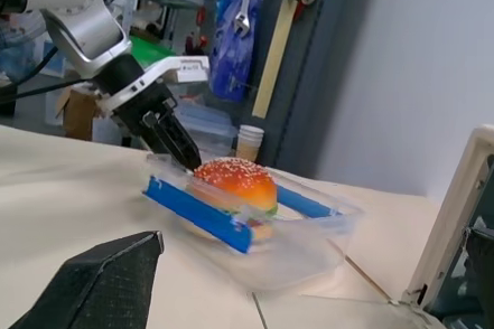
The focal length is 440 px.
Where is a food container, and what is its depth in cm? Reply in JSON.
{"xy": [250, 254], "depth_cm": 39.0}
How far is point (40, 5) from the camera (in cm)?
36.1
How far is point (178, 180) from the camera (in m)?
0.40
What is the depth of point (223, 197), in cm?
38.0
